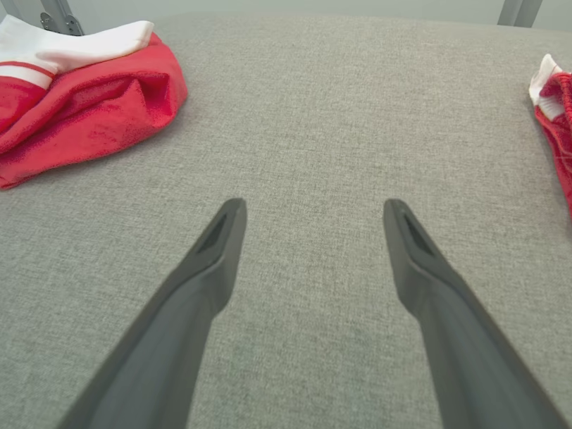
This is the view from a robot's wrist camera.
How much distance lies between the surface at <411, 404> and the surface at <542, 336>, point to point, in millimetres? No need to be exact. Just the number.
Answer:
61
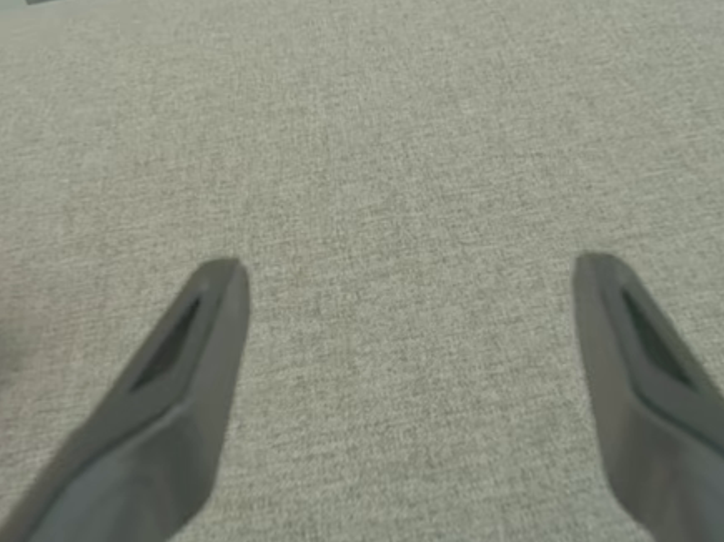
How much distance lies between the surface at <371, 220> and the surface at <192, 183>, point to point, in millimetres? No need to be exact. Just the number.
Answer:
59
